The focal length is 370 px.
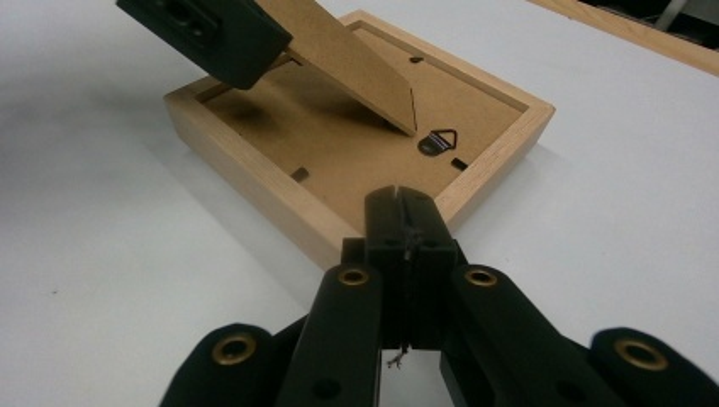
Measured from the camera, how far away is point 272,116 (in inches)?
5.94

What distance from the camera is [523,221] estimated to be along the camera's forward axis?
160 millimetres

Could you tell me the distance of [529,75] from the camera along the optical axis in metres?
0.230

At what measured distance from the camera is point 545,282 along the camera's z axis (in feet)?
0.466

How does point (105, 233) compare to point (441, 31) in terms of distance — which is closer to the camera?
point (105, 233)

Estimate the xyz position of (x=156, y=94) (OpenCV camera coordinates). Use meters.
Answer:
(-0.109, -0.060, 0.197)

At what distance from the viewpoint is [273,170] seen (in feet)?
0.432

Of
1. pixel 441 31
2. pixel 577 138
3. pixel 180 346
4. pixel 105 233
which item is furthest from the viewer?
pixel 441 31

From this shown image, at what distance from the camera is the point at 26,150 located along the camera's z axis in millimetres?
167

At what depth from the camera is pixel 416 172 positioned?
0.138m

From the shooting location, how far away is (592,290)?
0.141 metres

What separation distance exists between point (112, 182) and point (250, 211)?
63 mm

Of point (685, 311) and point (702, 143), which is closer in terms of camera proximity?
point (685, 311)

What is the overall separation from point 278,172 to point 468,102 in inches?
3.57

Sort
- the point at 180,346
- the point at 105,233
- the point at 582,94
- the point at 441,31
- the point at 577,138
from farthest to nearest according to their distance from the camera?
the point at 441,31 → the point at 582,94 → the point at 577,138 → the point at 105,233 → the point at 180,346

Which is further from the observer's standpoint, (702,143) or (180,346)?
(702,143)

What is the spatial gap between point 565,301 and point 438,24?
0.690ft

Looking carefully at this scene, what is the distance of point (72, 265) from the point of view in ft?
0.443

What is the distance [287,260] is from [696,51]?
374 millimetres

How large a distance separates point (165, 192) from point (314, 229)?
0.265 feet

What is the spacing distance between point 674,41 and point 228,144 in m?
0.379

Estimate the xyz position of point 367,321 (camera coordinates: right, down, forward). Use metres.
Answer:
(0.002, 0.019, 0.060)

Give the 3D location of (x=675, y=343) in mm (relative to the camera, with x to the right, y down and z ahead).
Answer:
(113, 49, 130)
